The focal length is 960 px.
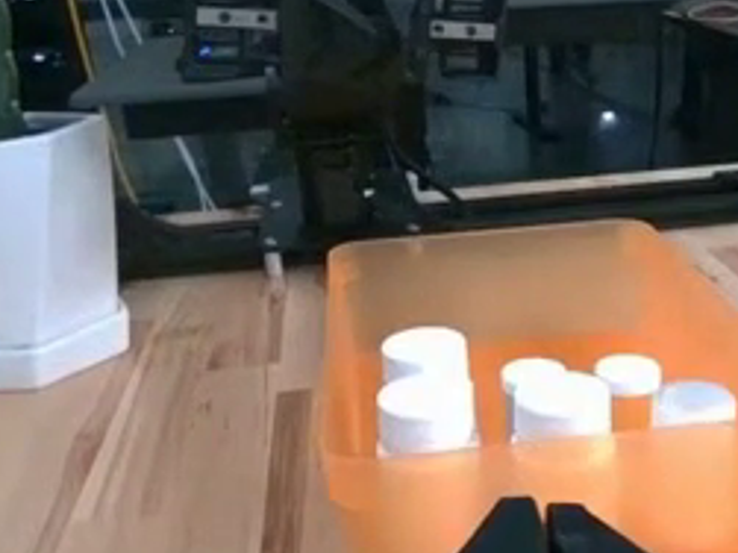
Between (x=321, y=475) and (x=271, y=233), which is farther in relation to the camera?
(x=271, y=233)

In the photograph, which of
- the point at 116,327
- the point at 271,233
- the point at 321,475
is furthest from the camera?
the point at 271,233

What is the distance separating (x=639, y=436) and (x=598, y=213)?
0.472m

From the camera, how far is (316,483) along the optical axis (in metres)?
0.442

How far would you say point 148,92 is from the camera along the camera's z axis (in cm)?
126.4

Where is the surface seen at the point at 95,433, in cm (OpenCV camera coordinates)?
(-14.4, 8.4, 51.4)

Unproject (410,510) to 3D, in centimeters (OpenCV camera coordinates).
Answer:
(1.5, 8.5, 34.0)

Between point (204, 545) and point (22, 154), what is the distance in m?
0.250

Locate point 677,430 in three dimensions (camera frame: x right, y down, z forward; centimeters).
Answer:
(10.9, 5.4, 32.4)

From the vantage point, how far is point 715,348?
17.05 inches

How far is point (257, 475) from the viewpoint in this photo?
0.456m

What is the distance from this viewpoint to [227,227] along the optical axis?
80.8cm

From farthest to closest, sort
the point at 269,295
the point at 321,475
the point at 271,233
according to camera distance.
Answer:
the point at 271,233 > the point at 269,295 > the point at 321,475

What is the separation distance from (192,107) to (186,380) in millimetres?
718

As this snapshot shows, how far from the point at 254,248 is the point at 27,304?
22.5 centimetres

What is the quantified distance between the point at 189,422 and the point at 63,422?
7.2 centimetres

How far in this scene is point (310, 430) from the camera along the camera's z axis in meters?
0.493

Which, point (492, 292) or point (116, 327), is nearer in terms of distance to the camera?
point (492, 292)

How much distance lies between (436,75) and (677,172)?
37.1 cm

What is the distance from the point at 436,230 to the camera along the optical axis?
0.745 m

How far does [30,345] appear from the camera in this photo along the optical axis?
0.569 m

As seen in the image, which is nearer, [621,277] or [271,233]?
[621,277]

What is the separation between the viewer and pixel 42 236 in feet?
1.815
